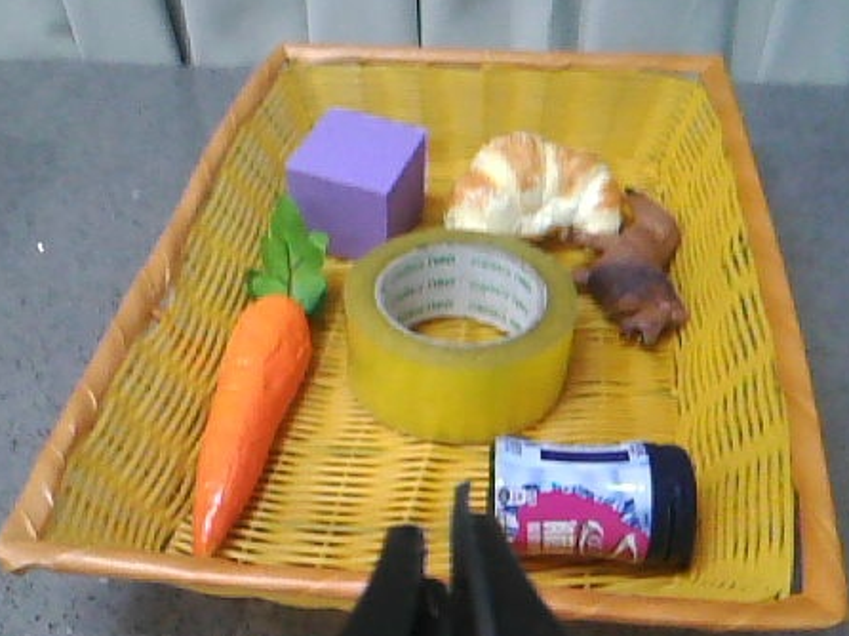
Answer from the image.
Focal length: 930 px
gripper to the toy carrot: go left or go right?
=> left
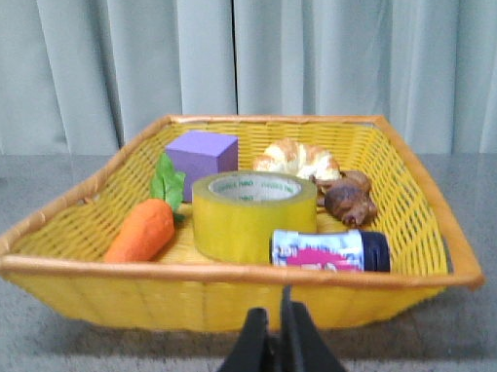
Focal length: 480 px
gripper to the tape: go left or go right?
=> left
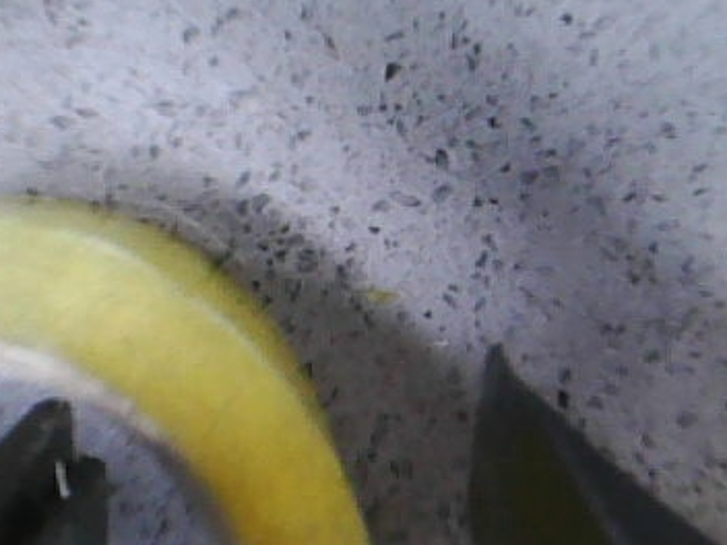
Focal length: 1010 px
gripper to the tape: go left or go right?
=> left
